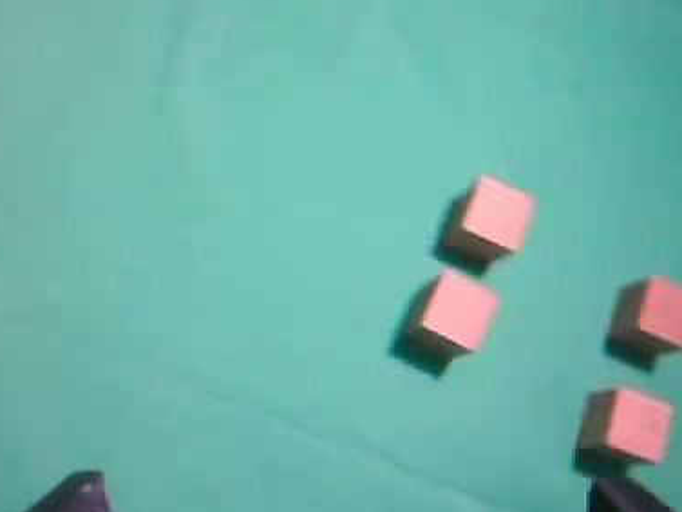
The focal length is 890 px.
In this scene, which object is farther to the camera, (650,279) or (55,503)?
(650,279)

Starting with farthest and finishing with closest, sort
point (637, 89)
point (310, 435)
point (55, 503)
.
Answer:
point (637, 89)
point (310, 435)
point (55, 503)

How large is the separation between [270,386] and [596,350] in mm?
172

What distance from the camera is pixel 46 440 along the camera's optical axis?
383mm

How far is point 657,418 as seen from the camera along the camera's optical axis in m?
0.43

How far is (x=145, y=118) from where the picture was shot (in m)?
0.43

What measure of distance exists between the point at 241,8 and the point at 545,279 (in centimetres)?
21.0

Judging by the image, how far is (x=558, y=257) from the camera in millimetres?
468

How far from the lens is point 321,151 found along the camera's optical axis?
0.45 m

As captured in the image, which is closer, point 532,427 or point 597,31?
point 532,427

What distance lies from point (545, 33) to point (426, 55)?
77 millimetres

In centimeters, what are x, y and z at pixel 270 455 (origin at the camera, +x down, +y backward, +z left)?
(9.1, -40.5, 3.2)

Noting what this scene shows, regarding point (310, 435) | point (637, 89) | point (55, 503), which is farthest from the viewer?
point (637, 89)

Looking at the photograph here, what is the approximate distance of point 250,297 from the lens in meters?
0.42

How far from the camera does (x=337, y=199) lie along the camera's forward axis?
1.457 feet

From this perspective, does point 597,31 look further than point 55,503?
Yes

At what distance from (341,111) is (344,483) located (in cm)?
18.6

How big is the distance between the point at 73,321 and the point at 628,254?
0.946ft

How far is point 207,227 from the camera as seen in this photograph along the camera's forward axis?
0.42 m

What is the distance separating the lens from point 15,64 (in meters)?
0.42

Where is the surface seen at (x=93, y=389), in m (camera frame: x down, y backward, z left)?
(0.059, -0.393, 0.109)

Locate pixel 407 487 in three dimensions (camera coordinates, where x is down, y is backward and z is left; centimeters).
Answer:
(10.9, -41.7, -3.2)

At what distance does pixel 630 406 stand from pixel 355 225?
0.524 ft
